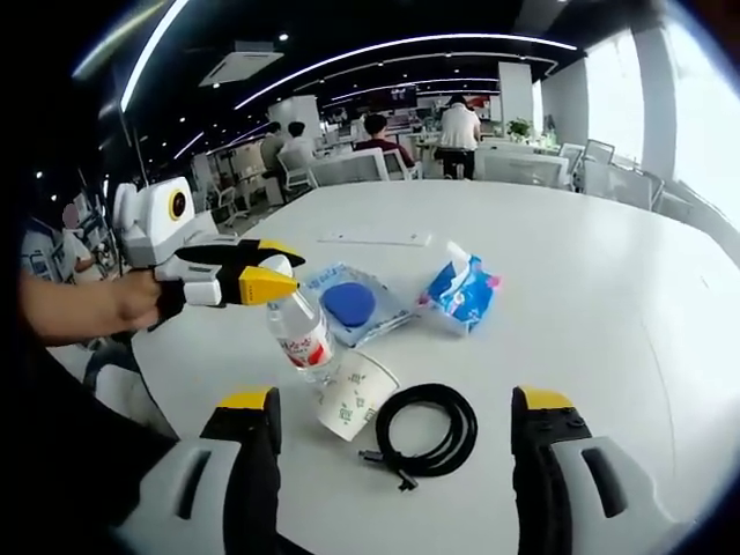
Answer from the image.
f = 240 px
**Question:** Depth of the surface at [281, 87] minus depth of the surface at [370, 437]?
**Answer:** With the surface at [370, 437] set to zero depth, the surface at [281, 87] sits at 3585 mm.

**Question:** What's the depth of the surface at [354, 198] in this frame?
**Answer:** The surface at [354, 198] has a depth from the camera of 936 mm.

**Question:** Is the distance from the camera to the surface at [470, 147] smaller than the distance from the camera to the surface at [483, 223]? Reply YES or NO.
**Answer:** NO

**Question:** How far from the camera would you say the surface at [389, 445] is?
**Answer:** The surface at [389, 445] has a depth from the camera of 211 mm.

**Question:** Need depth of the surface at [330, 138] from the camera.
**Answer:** The camera depth at the surface at [330, 138] is 3674 mm.

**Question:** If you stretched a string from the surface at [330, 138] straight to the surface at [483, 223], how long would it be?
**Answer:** The surface at [330, 138] and the surface at [483, 223] sit about 4085 mm from each other.

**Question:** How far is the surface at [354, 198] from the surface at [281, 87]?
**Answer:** As the crow flies, the surface at [354, 198] to the surface at [281, 87] is 5502 mm.

